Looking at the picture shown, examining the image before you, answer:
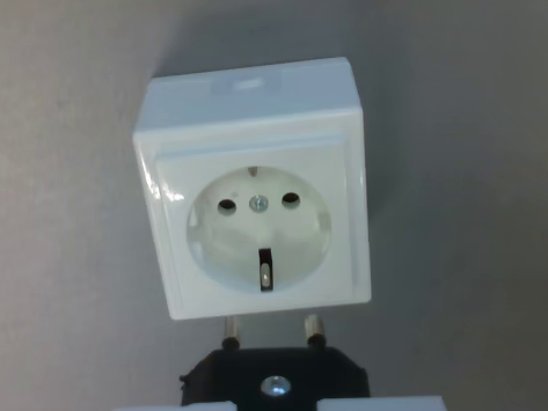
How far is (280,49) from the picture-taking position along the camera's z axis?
215mm

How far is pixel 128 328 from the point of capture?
263 mm

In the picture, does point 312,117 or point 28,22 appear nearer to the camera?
point 312,117

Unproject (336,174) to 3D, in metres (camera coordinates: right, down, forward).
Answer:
(0.016, -0.008, 0.184)

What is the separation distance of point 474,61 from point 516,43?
13mm

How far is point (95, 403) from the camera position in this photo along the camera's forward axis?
28.0 centimetres

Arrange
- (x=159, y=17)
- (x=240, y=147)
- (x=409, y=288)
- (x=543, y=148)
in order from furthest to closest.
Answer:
(x=409, y=288)
(x=543, y=148)
(x=159, y=17)
(x=240, y=147)

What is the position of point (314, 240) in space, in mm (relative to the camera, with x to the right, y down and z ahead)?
(12, 10, 201)

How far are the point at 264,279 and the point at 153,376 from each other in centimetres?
9.9

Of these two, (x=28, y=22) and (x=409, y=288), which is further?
(x=409, y=288)

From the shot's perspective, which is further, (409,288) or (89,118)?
(409,288)

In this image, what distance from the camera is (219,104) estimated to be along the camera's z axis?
0.618ft

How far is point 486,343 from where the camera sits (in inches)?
10.62

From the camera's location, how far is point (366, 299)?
20.4cm

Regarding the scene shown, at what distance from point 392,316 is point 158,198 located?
4.63 inches

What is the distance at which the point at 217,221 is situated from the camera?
20.3 cm

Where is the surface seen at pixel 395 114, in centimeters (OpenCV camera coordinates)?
(3.9, -2.9, 22.6)

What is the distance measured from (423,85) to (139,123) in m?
0.092

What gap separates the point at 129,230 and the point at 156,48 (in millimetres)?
65

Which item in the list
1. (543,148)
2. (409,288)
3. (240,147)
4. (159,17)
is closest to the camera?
(240,147)

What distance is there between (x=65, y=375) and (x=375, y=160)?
14.7cm

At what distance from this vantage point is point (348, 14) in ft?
0.692

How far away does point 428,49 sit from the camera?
216 mm
